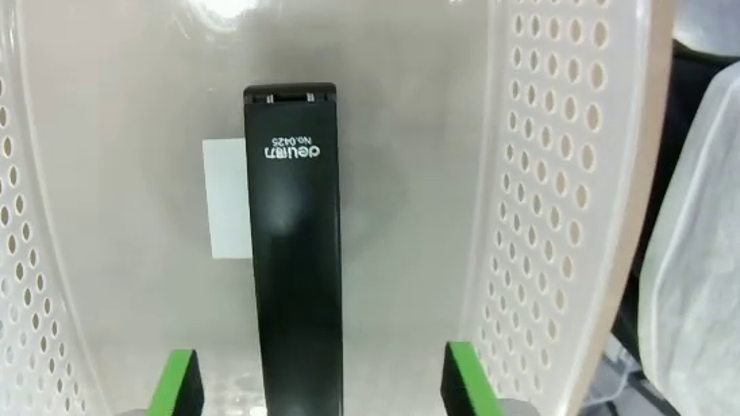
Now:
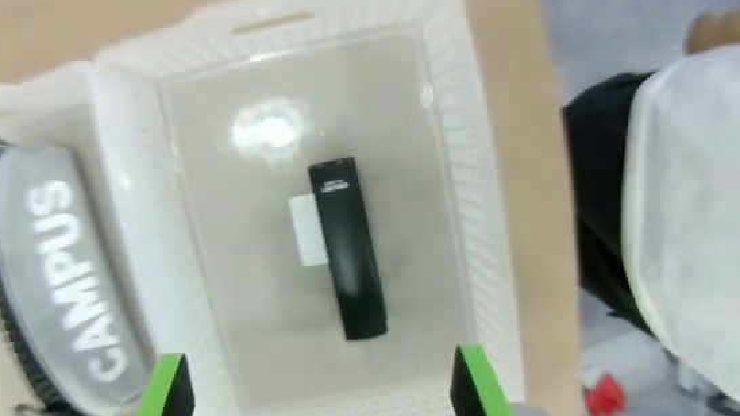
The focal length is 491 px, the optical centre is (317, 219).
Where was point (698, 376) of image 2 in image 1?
[626, 350]
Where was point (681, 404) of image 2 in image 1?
[603, 374]
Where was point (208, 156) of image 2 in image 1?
[69, 44]
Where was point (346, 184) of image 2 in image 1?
[315, 148]
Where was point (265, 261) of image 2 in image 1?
[150, 240]
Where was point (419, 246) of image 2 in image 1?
[416, 254]
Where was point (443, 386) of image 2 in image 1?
out of view
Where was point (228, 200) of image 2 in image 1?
[96, 129]
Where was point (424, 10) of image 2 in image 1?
out of view
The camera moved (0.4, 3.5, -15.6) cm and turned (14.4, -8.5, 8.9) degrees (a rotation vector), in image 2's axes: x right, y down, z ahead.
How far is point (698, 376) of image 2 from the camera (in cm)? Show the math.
Same point in image 1: (626, 350)
Lens distortion: too large to triangulate
Depth by eye ≈ 116.7 cm
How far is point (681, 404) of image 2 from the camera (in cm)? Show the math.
Same point in image 1: (603, 374)
Lens distortion: too large to triangulate
Depth by eye ≈ 120.5 cm
